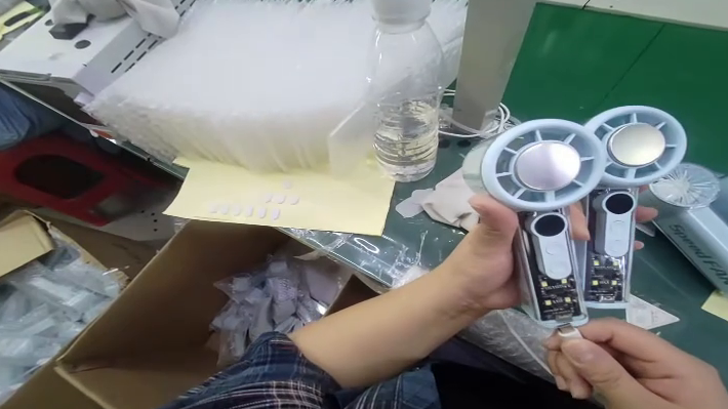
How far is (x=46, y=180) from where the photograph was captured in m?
1.24

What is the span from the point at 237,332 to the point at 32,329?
0.53 meters

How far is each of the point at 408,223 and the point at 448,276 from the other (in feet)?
0.43

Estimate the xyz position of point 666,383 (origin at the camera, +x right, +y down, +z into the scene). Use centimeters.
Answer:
(15.8, 12.3, 15.0)

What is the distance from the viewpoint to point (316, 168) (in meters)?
0.39

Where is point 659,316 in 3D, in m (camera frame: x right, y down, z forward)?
(0.255, 0.128, 0.257)

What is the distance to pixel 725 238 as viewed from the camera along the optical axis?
24.8 cm

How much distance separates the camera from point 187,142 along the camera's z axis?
39.4 cm

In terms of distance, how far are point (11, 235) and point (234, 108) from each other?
3.749 ft

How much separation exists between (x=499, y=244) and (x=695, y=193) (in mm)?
219

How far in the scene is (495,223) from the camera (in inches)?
6.52

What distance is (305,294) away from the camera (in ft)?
3.34

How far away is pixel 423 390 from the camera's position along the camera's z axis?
0.19 metres

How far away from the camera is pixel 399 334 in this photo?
232mm

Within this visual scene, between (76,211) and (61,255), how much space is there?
0.65m

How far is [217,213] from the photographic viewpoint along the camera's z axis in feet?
1.28

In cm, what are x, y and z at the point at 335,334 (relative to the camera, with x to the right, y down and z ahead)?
(-2.4, 14.4, 25.5)
